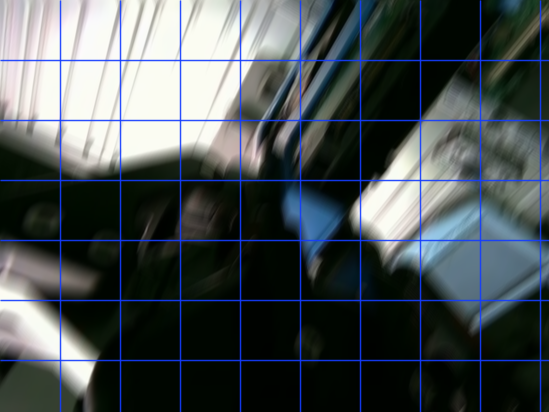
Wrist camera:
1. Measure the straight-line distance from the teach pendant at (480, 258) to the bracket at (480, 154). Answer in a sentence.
The bracket at (480, 154) lies at a distance from the teach pendant at (480, 258) of about 27.2 centimetres.
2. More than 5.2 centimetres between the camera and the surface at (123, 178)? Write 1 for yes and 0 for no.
1
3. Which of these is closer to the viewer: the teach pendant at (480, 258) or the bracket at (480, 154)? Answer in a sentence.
In the comparison between the teach pendant at (480, 258) and the bracket at (480, 154), the closer to the camera is the bracket.
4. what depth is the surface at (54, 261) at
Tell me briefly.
The depth at the surface at (54, 261) is 6.2 centimetres.
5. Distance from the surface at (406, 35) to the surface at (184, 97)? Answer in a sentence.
In the real scene, the surface at (184, 97) and the surface at (406, 35) are separated by 39.2 centimetres, point to point.
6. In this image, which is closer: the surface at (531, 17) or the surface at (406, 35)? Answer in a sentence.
Between the surface at (406, 35) and the surface at (531, 17), the nearer to the camera turns out to be the surface at (406, 35).
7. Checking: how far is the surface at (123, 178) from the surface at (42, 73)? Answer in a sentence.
The segment joining the surface at (123, 178) and the surface at (42, 73) has a length of 47.4 centimetres.
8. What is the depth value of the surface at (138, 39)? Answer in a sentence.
The photo places the surface at (138, 39) at a depth of 41.7 centimetres.
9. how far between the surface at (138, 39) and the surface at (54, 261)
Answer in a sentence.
As the crow flies, the surface at (138, 39) to the surface at (54, 261) is 43.5 centimetres.
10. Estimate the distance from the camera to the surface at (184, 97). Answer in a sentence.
In this image, the depth of the surface at (184, 97) is roughly 45.3 centimetres.
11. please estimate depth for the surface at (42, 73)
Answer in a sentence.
Relative to the camera, the surface at (42, 73) sits at a depth of 44.3 centimetres.
